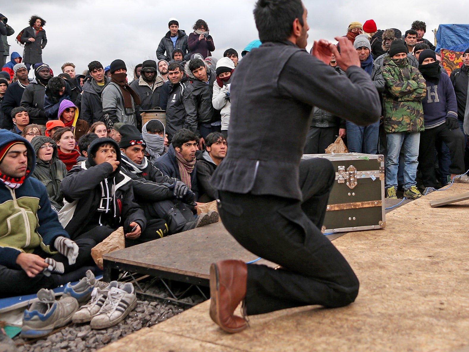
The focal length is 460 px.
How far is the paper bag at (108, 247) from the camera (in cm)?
379.3
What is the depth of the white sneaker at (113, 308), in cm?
295.5
